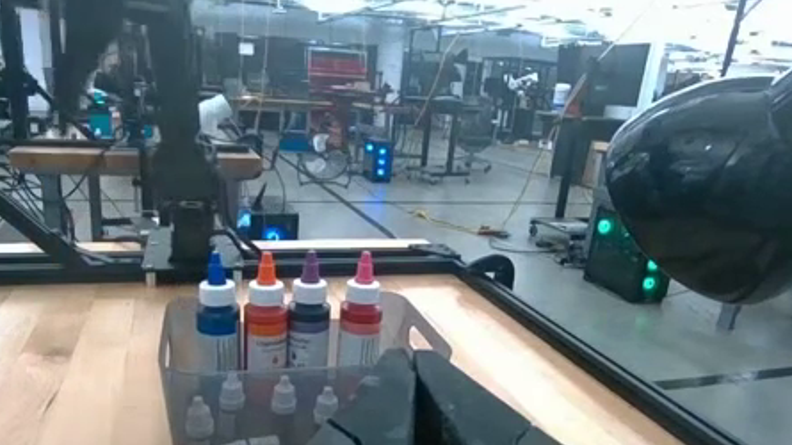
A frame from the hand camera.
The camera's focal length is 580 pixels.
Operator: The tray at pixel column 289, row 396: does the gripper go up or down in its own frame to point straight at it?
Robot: down
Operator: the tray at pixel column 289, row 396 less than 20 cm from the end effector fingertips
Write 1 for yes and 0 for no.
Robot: 0
